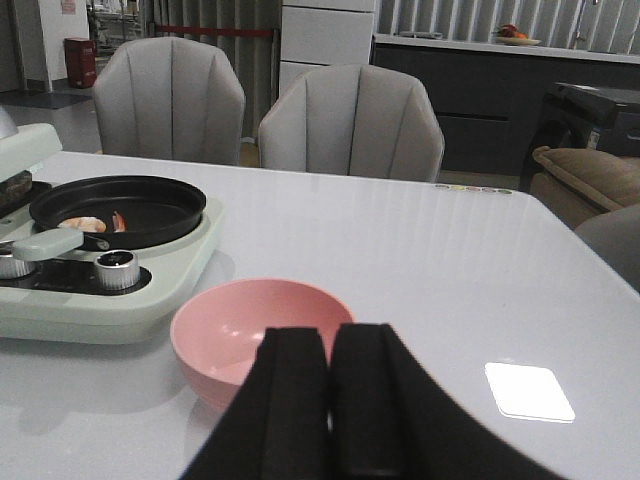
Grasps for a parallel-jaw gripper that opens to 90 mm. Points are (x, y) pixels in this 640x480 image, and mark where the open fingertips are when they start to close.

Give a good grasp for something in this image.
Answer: [[79, 280], [154, 272]]

